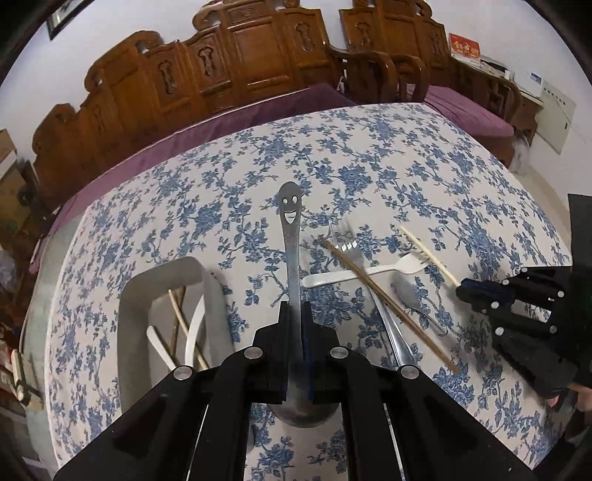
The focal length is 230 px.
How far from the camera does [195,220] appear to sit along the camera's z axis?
0.330m

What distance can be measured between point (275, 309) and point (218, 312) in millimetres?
60

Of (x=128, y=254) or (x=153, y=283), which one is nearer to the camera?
(x=153, y=283)

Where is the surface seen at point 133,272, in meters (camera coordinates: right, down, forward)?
(-0.258, 0.033, 0.294)

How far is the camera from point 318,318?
0.219 m

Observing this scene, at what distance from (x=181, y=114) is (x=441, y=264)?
4.001 feet

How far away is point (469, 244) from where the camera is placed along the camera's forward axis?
0.230m

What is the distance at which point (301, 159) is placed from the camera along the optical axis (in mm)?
370

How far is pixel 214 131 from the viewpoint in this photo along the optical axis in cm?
78.4

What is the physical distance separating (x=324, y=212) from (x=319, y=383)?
0.805 feet

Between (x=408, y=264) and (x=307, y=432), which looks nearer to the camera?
(x=307, y=432)

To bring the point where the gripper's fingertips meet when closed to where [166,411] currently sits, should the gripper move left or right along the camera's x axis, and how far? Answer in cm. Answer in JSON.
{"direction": "left", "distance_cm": 3.8}

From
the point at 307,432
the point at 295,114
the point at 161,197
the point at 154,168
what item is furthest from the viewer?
the point at 295,114

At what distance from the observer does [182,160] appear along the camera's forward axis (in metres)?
0.462

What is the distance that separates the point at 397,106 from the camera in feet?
1.546

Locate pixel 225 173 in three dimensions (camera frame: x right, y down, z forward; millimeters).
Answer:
(-130, -143, 387)

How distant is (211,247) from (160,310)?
11.0 cm

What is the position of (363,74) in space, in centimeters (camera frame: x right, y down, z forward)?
(24.5, -64.0, 61.0)

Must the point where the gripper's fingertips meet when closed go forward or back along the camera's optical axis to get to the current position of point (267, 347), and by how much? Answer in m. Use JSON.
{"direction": "back", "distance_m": 0.044}

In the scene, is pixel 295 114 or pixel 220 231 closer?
pixel 220 231

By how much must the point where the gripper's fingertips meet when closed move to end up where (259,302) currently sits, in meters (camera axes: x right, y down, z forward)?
(-0.038, 0.020, 0.108)

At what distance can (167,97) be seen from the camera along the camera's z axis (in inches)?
31.96

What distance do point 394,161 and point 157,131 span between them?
115.8cm

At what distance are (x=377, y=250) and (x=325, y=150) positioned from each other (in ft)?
0.738

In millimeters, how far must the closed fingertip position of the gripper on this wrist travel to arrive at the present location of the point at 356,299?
112

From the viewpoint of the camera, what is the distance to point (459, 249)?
0.754ft

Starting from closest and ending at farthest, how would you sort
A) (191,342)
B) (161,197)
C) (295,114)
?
(191,342)
(161,197)
(295,114)
